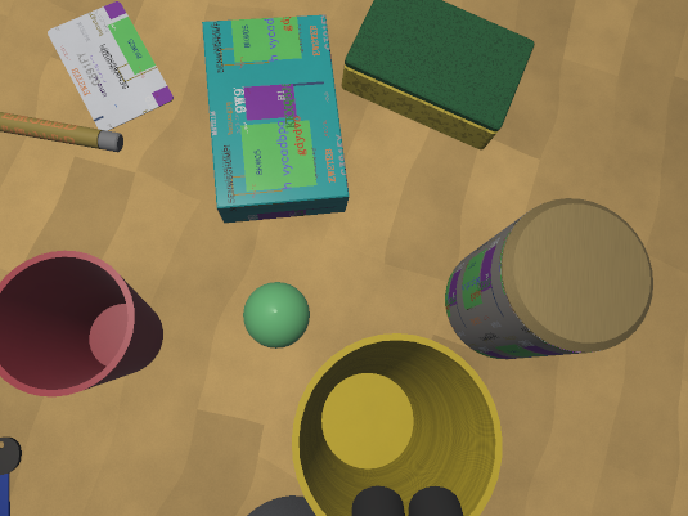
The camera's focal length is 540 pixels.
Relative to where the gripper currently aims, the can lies 80 millimetres right and 12 millimetres up.
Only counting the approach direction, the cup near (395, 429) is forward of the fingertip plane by 203 millimetres.
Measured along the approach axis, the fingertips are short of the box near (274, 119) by 248 millimetres.
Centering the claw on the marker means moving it 217 millimetres left and 84 millimetres up.
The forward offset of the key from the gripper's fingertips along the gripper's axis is 174 millimetres.
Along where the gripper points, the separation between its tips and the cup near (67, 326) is 187 millimetres.
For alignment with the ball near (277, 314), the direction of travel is left.
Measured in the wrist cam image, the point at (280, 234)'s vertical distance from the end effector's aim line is 16 millimetres up.
